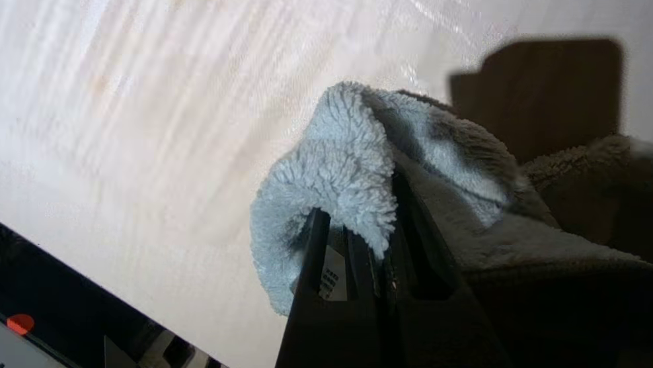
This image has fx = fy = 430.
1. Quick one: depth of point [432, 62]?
About 18.7 centimetres.
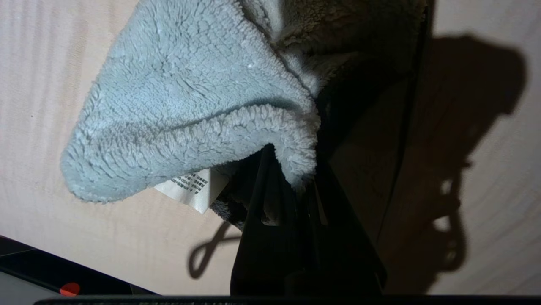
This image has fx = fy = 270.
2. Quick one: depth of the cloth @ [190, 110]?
About 11.8 centimetres.
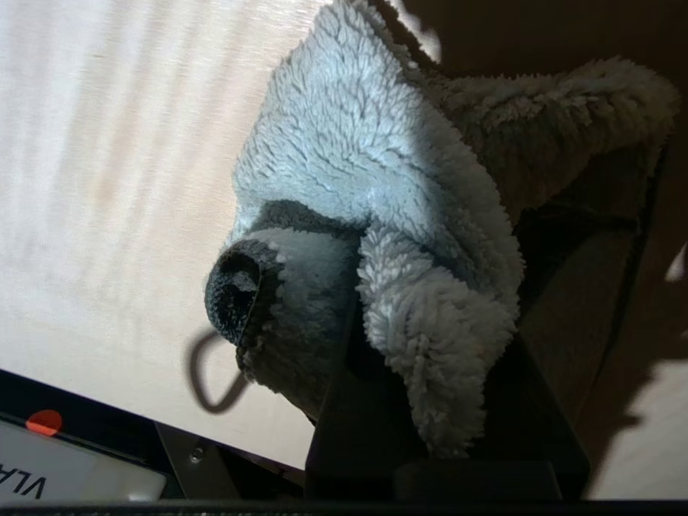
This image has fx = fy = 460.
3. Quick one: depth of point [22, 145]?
About 15.3 centimetres.
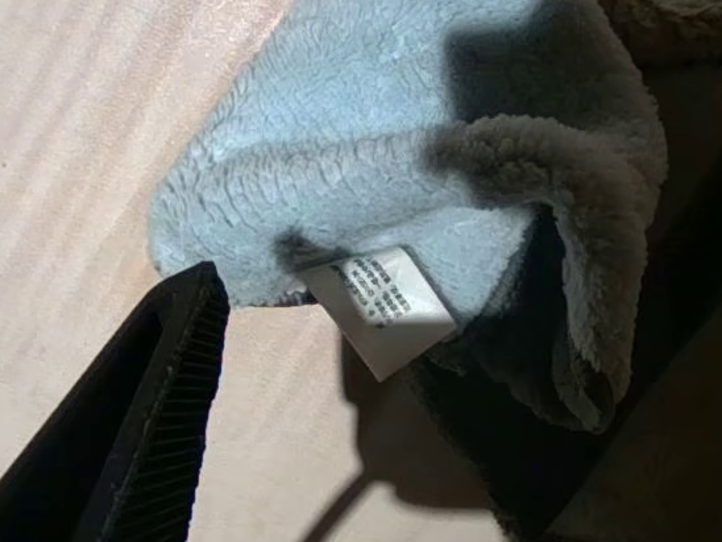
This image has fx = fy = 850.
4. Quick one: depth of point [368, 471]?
About 23.9 centimetres.
